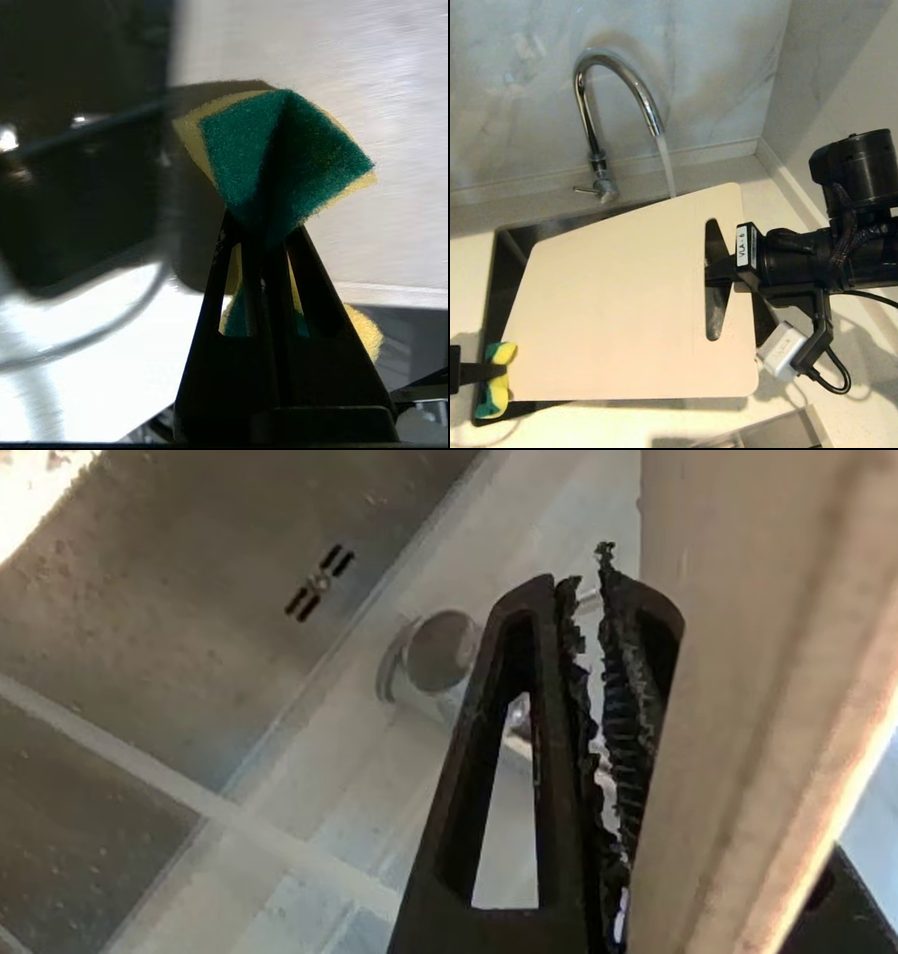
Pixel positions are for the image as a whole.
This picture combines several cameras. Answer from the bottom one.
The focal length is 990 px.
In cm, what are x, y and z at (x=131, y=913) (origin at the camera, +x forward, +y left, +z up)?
(50.0, 15.5, -10.3)

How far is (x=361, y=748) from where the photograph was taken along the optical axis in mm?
549

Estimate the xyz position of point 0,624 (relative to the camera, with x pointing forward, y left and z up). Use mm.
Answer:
(559, 248, 44)

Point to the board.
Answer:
(820, 548)

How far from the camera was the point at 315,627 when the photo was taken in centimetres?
54.1

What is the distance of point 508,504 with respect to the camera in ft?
1.918

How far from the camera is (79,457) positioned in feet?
1.896

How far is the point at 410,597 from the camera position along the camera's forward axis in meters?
0.544

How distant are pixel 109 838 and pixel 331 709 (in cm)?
12.8

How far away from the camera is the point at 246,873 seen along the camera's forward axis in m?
0.536

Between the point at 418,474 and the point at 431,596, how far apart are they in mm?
72

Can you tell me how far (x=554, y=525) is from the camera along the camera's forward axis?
25.02 inches

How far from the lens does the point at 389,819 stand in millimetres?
565

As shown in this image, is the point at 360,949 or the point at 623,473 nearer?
the point at 360,949

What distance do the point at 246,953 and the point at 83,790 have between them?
0.127m

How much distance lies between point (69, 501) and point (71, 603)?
66 mm
